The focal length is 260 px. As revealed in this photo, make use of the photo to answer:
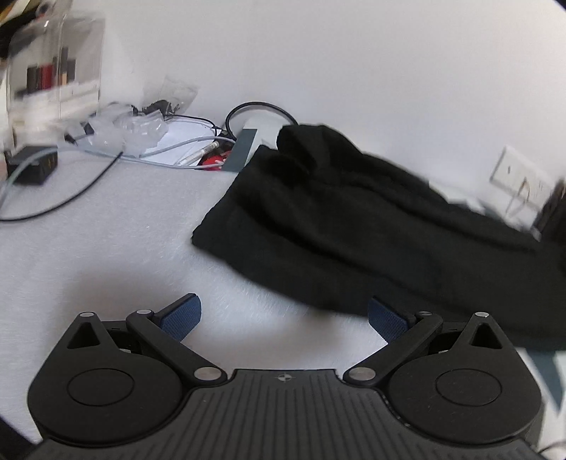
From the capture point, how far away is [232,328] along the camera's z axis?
0.158 meters

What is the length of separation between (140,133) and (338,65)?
341mm

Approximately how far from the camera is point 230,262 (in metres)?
0.190

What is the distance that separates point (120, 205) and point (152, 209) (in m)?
0.035

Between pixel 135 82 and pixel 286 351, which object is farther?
pixel 135 82

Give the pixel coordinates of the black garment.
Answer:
[354, 219]

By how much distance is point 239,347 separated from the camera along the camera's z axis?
149 mm

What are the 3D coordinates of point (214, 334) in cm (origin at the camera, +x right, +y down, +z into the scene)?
(-4.4, 6.4, 15.1)

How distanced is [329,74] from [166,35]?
0.310 m

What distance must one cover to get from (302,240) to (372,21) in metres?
0.399

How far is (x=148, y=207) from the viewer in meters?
0.223

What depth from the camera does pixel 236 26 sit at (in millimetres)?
338

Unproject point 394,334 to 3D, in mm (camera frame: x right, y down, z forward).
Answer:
(51, 47, 107)

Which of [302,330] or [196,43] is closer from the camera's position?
[302,330]

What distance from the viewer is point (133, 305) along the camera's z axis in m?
0.146

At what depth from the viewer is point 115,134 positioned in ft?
0.975

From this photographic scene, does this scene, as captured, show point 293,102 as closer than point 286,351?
No

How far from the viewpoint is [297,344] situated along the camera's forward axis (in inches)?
6.30
